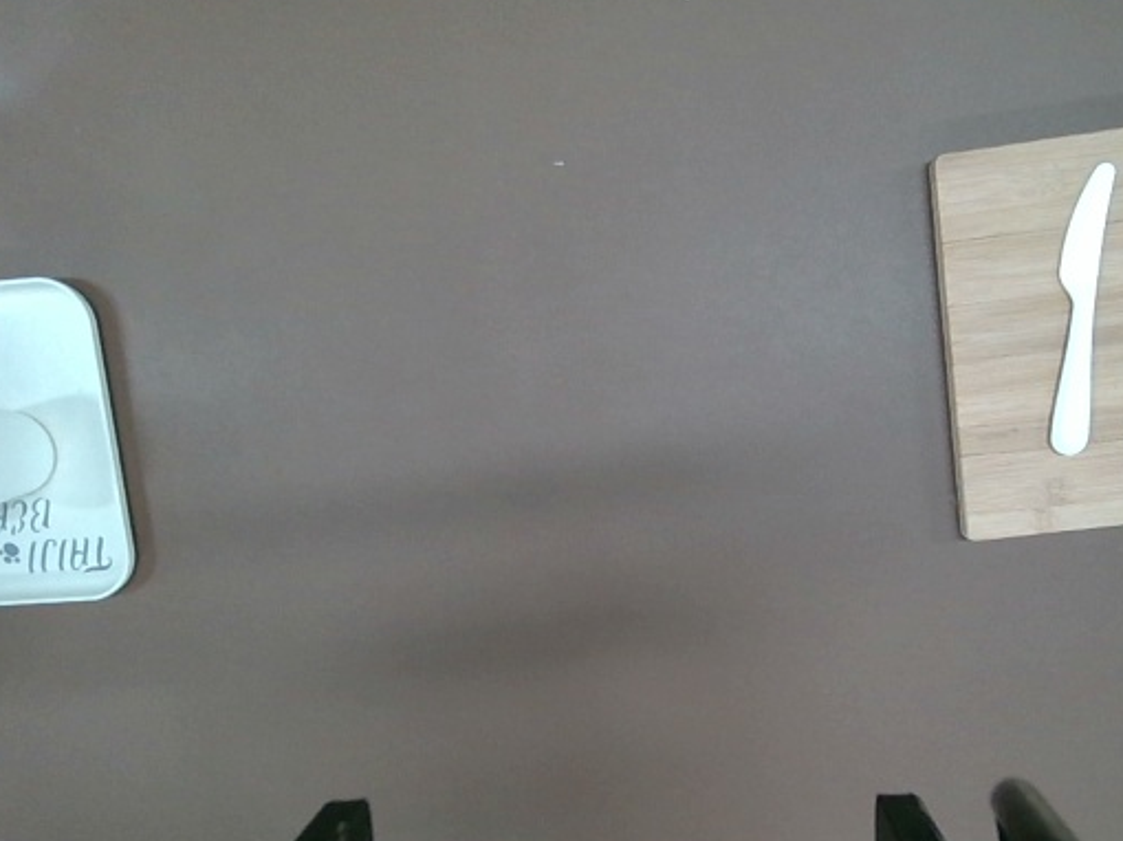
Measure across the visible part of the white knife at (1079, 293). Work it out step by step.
Real size ≈ 16.9 cm
Endpoints: (1063, 454), (1092, 172)
Size in pixels = √((1092 - 1063)² + (454 - 172)²) = 283 px
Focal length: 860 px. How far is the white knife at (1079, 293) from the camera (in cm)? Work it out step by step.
Distance = focal length × real size / size in pixels = 860 × 16.9 / 283 = 51.4 cm
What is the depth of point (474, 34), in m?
0.529
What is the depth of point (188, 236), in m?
0.559
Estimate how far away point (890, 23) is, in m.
0.513
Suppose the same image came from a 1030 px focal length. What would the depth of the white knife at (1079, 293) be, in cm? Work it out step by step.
Distance = focal length × real size / size in pixels = 1030 × 16.9 / 283 = 61.5 cm
